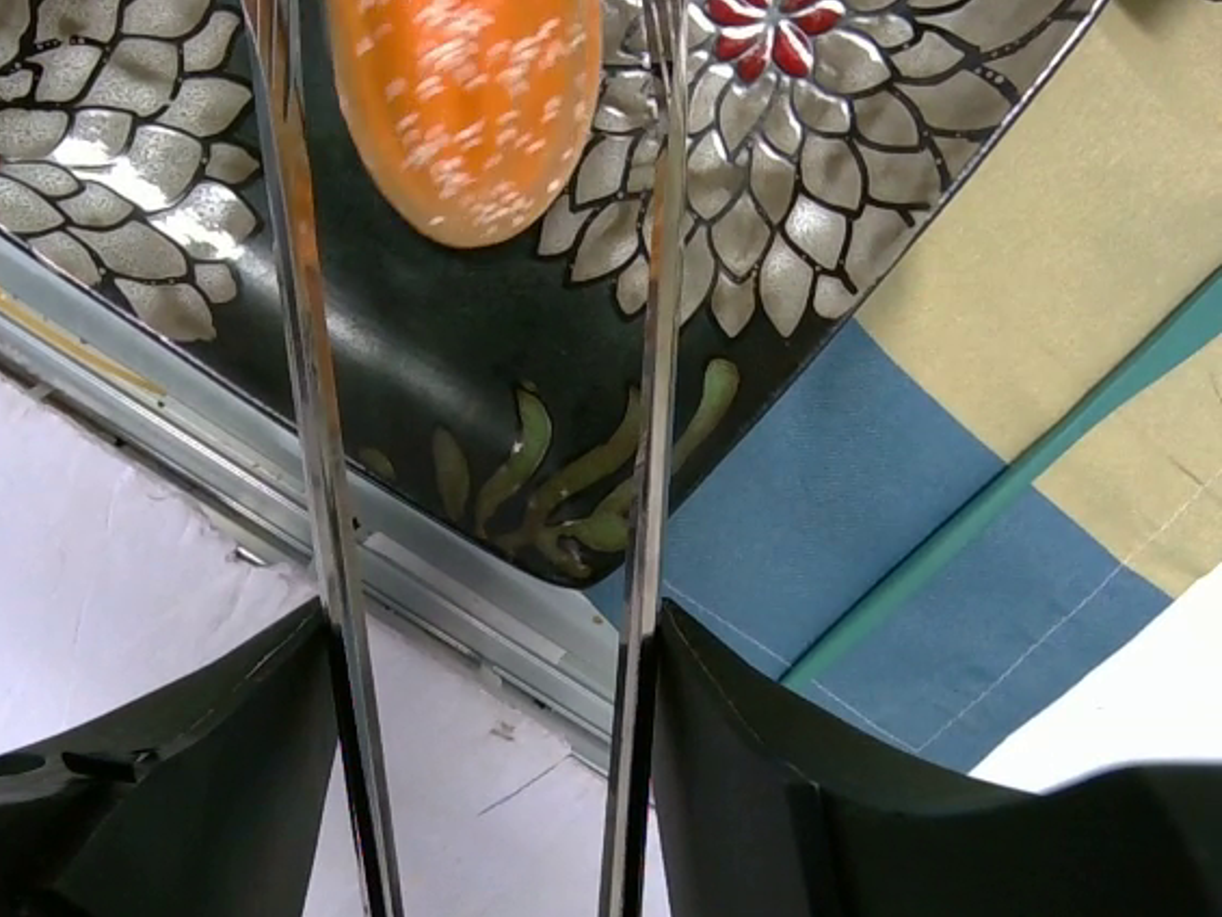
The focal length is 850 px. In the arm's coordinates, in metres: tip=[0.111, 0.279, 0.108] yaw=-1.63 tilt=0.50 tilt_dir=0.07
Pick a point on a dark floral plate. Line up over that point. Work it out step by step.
Dark floral plate: at (94, 111)
Where the gripper would land: (527, 469)
Error right in the picture ≈ -0.101 m
Error up in the picture ≈ 0.085 m
Picture right, in the arm's axes = (cos(yaw), sin(yaw)) = (cos(-1.63), sin(-1.63)) = (-0.059, -0.998)
Picture up, in the arm's axes = (-sin(yaw), cos(yaw)) = (0.998, -0.059)
Move = error right × picture right + error up × picture up = -0.101 × (-0.059, -0.998) + 0.085 × (0.998, -0.059) = (0.091, 0.096) m
Target = tip + move = (0.111, 0.279) + (0.091, 0.096) = (0.202, 0.375) m
Distance to move = √(0.091² + 0.096²) = 0.132 m
Lined up before moving (within 0.02 m)? 0.132 ≥ 0.02, so no
